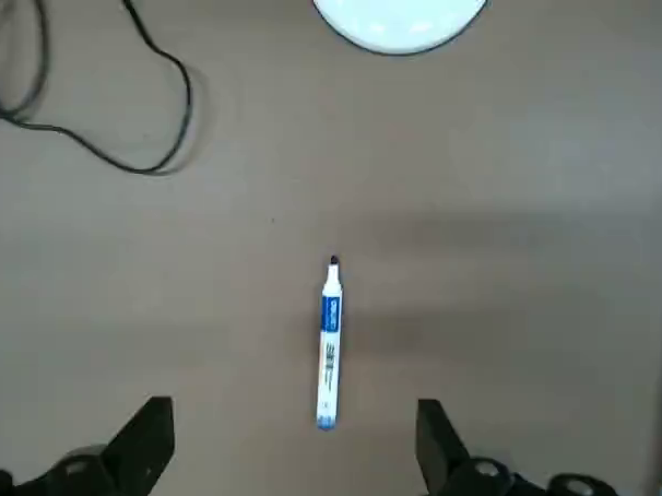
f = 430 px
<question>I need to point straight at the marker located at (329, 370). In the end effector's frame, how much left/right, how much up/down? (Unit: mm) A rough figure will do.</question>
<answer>To center the marker located at (329, 370) on the tool axis, the gripper moves 13 mm to the right and 50 mm down.</answer>
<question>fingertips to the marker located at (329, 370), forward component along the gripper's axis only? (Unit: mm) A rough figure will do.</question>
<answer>The remaining forward travel before the fingers are even with the marker located at (329, 370) is 168 mm.</answer>
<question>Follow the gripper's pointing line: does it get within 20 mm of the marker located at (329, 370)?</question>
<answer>No.</answer>
